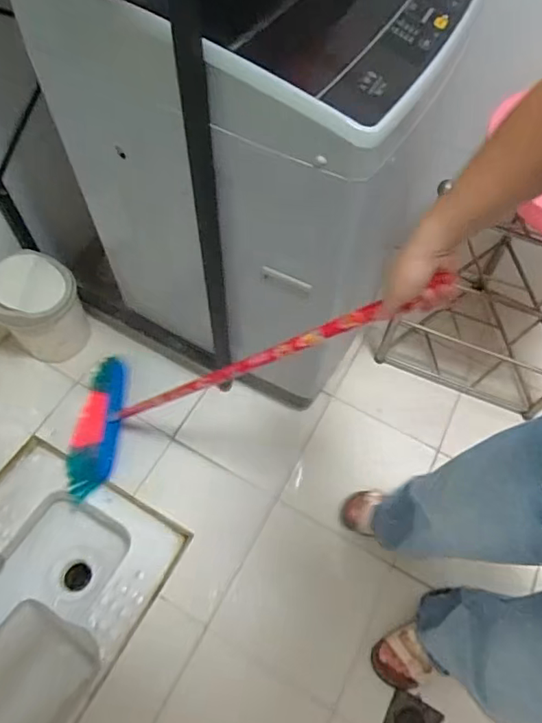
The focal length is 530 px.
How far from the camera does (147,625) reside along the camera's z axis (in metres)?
1.139

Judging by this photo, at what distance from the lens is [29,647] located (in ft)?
2.893

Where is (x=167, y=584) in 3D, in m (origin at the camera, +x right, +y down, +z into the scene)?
(-0.215, 0.464, 1.181)

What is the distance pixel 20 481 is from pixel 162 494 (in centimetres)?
32.6

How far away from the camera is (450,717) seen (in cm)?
108.7

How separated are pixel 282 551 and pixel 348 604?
0.177 m

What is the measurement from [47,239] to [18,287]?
0.425 feet

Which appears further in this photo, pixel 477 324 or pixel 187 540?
pixel 477 324

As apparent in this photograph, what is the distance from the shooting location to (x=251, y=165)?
88.8 cm

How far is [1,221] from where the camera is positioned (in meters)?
1.150

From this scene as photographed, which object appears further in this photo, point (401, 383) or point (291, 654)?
point (401, 383)

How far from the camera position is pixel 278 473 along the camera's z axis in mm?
1292

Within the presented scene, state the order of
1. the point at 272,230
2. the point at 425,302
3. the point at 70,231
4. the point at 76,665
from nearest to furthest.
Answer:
the point at 425,302
the point at 76,665
the point at 272,230
the point at 70,231

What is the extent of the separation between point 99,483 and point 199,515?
24.3cm

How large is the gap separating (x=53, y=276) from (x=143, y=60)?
2.231 ft

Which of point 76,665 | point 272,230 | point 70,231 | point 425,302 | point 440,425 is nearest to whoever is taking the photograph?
point 425,302

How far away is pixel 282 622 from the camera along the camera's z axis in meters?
1.166

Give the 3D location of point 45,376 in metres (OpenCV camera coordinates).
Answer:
(-0.561, 0.031, 1.363)

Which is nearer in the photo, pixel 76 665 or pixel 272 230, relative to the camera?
pixel 76 665

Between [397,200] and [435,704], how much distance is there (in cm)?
108.8

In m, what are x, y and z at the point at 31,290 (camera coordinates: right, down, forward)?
(-0.535, -0.164, 1.203)

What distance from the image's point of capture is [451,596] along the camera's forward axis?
1.119m

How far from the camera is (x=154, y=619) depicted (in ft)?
3.761
